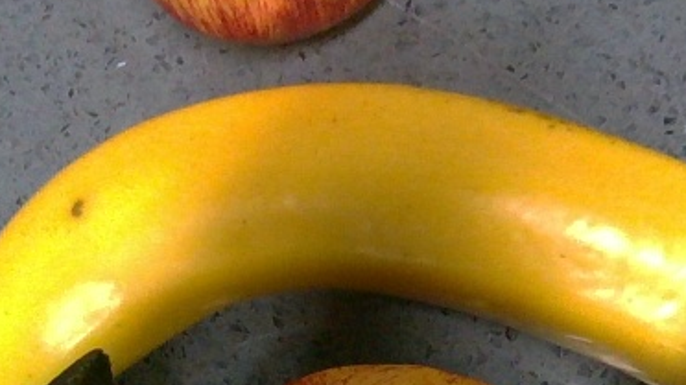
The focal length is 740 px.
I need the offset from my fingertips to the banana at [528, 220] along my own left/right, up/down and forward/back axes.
0.9 in right, 0.3 in up and 1.0 in forward

